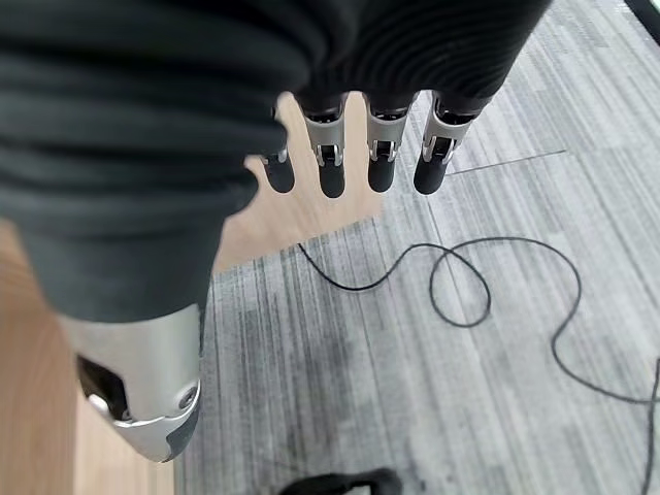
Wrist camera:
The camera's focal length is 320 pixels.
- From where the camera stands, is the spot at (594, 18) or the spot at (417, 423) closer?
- the spot at (417, 423)
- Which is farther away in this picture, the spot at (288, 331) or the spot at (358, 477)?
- the spot at (288, 331)
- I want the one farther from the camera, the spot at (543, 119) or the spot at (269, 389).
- the spot at (543, 119)
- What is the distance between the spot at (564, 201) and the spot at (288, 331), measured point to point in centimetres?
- ~57cm
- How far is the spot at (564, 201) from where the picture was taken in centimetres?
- ~61cm
